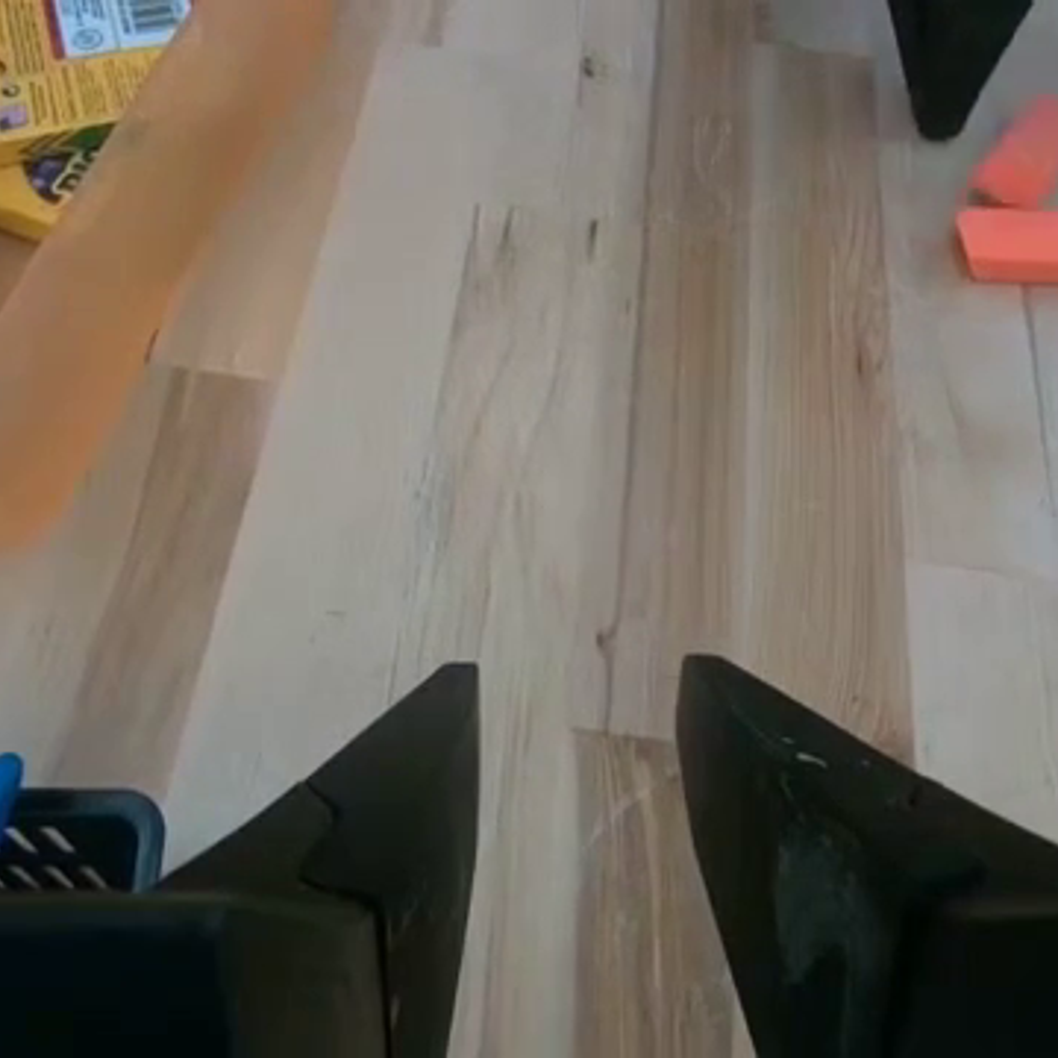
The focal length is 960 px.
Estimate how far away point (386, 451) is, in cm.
25.9
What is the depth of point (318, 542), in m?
0.246
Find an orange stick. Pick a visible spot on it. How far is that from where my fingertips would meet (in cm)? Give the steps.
Where the fingertips would meet: pixel (591, 706), depth ≈ 11.0 cm
Orange stick: pixel (1030, 248), depth ≈ 29.5 cm
Forward = object depth - fingertip depth = 29.5 - 11.0 = 18.5 cm
Right of the fingertips ≈ 15.4 cm
Down from the fingertips ≈ -11.0 cm
Distance = sqrt(forward^2 + right^2 + down^2) = sqrt(18.5^2 + 15.4^2 + (-11.0)^2) = 26.5 cm
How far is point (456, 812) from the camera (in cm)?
8.3
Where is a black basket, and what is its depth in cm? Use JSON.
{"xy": [80, 847], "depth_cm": 16.9}
